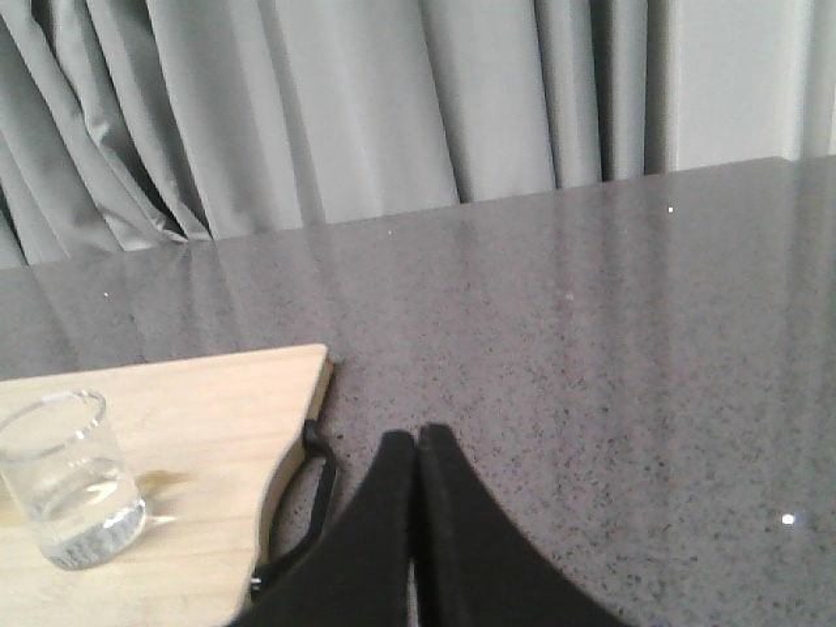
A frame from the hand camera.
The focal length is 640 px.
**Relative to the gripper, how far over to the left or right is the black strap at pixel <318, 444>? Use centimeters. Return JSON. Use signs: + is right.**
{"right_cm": -5.3}

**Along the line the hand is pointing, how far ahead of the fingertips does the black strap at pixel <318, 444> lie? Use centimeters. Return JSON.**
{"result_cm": 19.4}

